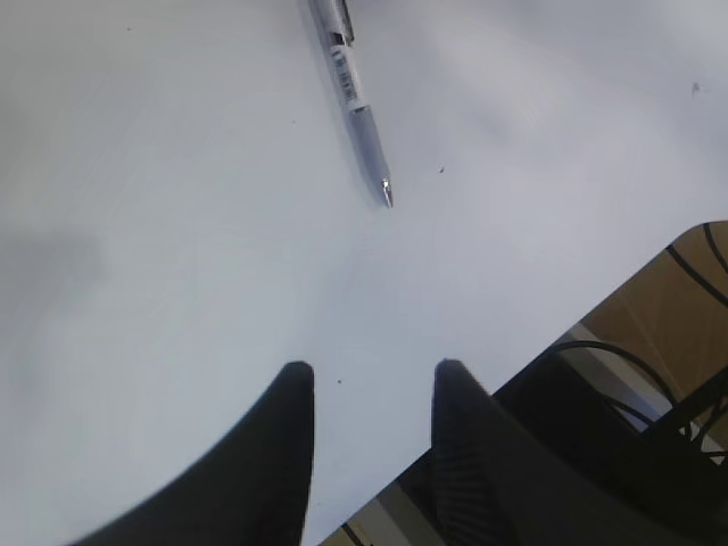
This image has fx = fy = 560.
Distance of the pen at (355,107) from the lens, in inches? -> 11.7 inches from the camera.
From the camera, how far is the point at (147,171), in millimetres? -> Maybe 284 millimetres.
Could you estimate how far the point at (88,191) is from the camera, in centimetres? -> 27.9 centimetres or so.
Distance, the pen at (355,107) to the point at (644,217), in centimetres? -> Looks like 19.9 centimetres.
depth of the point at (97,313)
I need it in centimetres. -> The depth is 28.6 centimetres.
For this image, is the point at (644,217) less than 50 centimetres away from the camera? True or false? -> true
